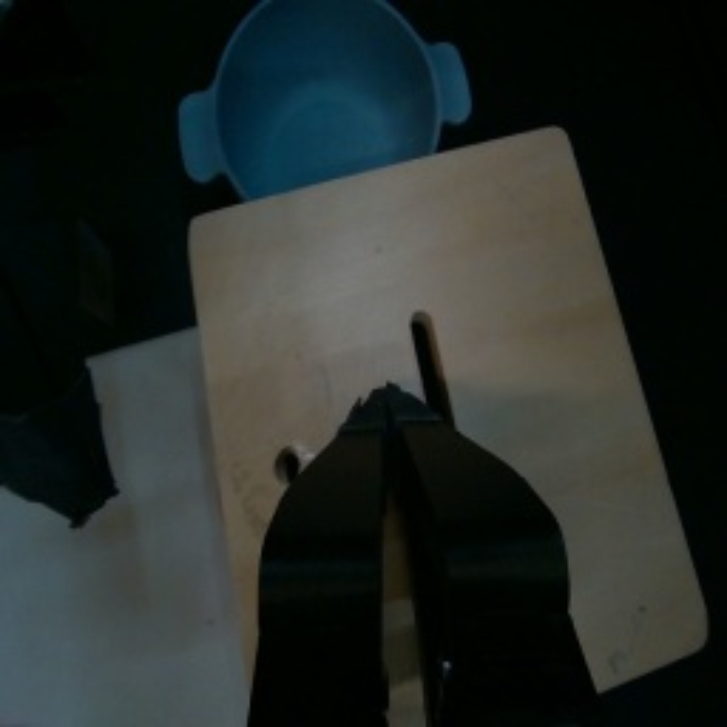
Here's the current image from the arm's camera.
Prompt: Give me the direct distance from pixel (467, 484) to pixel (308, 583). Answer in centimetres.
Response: 3.3 centimetres

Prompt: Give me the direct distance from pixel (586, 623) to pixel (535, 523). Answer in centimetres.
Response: 8.1 centimetres

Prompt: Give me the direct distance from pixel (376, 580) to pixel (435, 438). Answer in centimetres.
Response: 3.6 centimetres

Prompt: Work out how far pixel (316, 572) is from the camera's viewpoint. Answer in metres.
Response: 0.071 metres

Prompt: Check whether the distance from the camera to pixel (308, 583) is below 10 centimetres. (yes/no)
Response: yes

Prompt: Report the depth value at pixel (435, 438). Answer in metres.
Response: 0.101 metres

